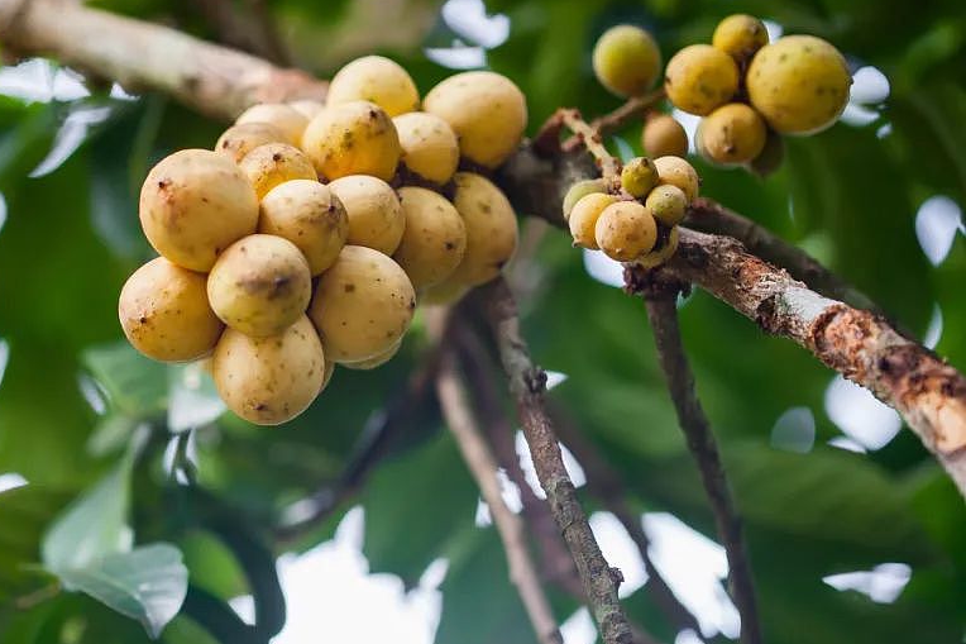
**Question:** How far is the bunch of longan-like fruit @ (x=323, y=230) from where the picture was taken in centimeters? Answer in JSON.
**Answer:** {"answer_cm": 55.0}

**Question:** For this image, determine the depth of the yellow fruit @ (x=196, y=208). Answer in centimeters. Answer in JSON.
**Answer:** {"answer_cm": 54.3}

**Question:** Judge whether the green leaf @ (x=135, y=582) lies more than 100 cm away from the camera. Answer in JSON.
**Answer:** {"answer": false}

**Question:** Is the surface at (x=12, y=530) farther from the camera than the surface at (x=520, y=167)? Answer in JSON.
**Answer:** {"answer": true}

**Question:** What's the range from the camera to the surface at (x=124, y=170) in centimeters? Answer in JSON.
**Answer:** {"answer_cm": 80.3}

**Question:** How far back from the lens is the surface at (x=343, y=267) in centimeters? Answer in JSON.
**Answer:** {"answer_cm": 56.6}

**Question:** Roughly how far is the bunch of longan-like fruit @ (x=323, y=230) from the green leaf @ (x=135, y=582) in the actual scene in centimeters? Answer in JSON.
**Answer:** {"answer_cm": 14.8}

